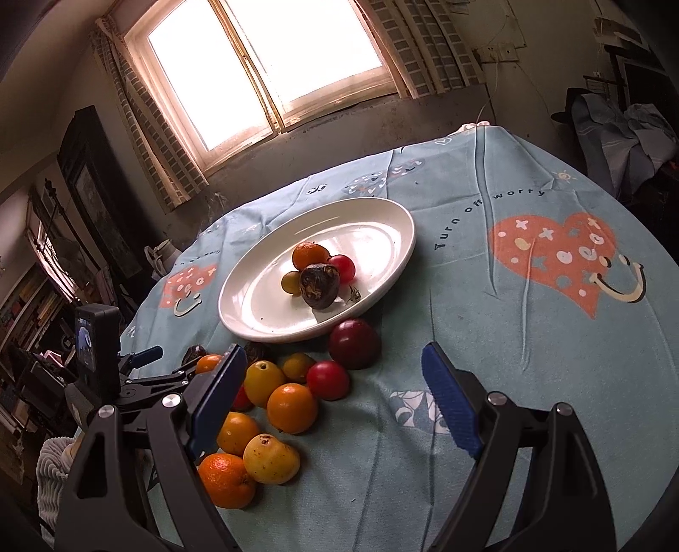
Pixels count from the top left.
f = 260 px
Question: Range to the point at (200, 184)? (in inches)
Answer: 43.8 inches

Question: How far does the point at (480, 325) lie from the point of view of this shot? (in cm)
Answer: 17.1 centimetres

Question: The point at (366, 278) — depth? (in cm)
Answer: 26.9 centimetres

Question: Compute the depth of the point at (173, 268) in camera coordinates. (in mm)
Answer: 548 millimetres

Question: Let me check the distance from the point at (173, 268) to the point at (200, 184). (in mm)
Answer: 763 millimetres

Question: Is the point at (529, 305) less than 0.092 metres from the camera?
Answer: No

